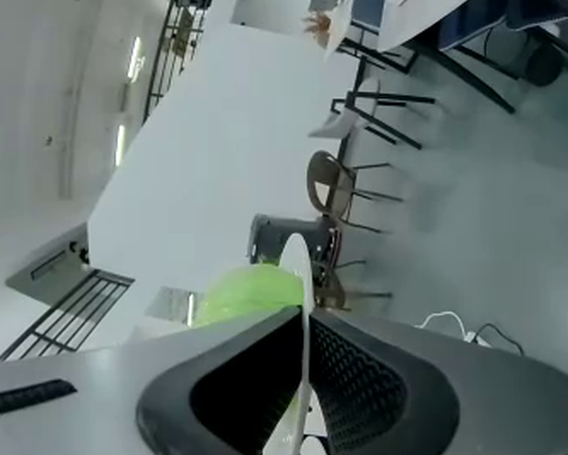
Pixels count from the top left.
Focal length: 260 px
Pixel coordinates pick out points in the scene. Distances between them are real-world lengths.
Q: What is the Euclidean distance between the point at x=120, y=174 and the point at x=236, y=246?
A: Approx. 6.4 feet.
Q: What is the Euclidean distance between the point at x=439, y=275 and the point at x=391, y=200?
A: Approx. 2.7 feet.
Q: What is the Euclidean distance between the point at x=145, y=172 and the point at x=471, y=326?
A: Approx. 12.3 feet.
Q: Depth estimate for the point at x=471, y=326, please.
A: Approx. 3.3 feet.
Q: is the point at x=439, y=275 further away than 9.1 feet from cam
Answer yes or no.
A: No.
